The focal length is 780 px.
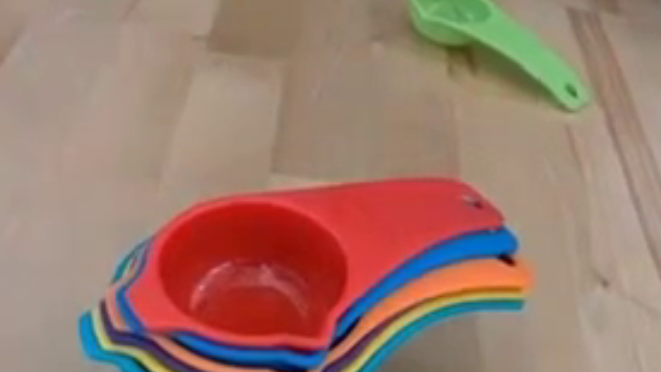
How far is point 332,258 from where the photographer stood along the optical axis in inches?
9.71

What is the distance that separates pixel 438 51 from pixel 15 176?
26.2 cm

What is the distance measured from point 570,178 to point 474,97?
0.080 metres

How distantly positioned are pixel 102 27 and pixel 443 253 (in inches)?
11.08

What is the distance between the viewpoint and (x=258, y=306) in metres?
0.254

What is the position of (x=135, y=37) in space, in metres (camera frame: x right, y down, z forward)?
(-0.107, -0.081, 0.453)

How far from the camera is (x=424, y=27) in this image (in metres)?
0.493

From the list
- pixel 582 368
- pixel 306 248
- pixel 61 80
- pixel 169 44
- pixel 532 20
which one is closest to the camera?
pixel 306 248

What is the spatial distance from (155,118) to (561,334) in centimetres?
22.1

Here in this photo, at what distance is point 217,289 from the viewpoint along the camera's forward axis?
0.830 ft

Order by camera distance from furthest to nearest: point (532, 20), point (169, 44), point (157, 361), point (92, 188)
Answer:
point (532, 20), point (169, 44), point (92, 188), point (157, 361)

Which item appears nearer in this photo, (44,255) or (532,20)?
(44,255)

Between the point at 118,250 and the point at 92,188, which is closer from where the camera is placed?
the point at 118,250

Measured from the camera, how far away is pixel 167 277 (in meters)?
0.230

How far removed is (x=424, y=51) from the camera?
1.612 ft

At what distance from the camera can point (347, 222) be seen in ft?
0.835

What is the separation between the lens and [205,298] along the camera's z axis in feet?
0.816

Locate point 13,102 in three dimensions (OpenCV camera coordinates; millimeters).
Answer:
(-151, -39, 392)

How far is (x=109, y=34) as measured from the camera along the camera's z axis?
451mm

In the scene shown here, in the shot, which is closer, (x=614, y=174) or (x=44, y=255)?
(x=44, y=255)

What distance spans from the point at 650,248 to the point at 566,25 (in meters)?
0.229

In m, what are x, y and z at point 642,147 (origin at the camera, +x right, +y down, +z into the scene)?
(0.181, -0.022, 0.444)

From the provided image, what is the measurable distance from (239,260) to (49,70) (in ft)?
0.690
